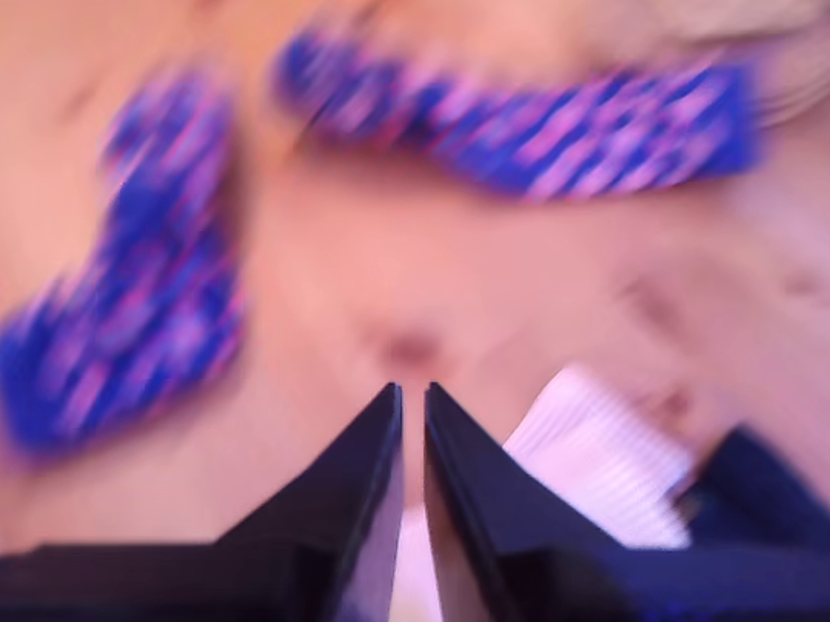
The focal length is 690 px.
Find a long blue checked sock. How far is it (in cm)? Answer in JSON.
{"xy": [622, 133], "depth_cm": 42.6}
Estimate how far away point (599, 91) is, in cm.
44.9
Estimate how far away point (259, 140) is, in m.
0.447
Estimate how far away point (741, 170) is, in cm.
40.8
